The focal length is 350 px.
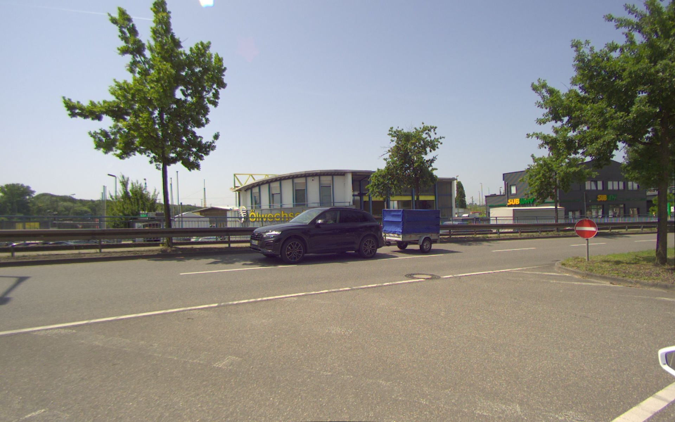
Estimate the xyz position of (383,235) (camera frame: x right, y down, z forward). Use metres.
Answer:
(1.53, 0.74, 12.25)

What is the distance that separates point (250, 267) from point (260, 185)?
2355 cm

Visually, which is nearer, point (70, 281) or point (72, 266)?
point (70, 281)

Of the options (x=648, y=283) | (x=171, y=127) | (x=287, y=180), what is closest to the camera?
(x=648, y=283)

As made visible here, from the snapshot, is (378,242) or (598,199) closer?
(378,242)

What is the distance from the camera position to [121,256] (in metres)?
10.4

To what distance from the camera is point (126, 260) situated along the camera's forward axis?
32.9ft

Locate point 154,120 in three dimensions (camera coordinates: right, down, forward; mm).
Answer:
(-6739, -3257, 12603)

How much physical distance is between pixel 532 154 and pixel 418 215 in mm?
16214

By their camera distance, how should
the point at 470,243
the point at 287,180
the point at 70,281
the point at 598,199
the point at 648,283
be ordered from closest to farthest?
the point at 70,281, the point at 648,283, the point at 470,243, the point at 287,180, the point at 598,199

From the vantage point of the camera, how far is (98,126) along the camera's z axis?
10849mm

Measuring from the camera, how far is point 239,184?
31988 millimetres

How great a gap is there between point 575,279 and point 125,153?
14519 mm

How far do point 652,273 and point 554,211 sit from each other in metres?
18.1

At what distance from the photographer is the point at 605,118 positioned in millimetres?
8308

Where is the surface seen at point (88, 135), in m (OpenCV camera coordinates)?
(-7.58, -2.24, 10.41)

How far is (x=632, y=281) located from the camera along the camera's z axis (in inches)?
306

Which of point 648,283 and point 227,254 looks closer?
point 648,283

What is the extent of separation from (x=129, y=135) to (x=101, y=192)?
56.2 feet

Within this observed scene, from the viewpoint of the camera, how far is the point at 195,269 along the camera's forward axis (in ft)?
28.5

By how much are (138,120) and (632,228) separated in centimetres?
3278

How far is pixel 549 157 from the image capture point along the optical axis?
2456 cm

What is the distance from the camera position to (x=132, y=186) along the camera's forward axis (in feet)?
120
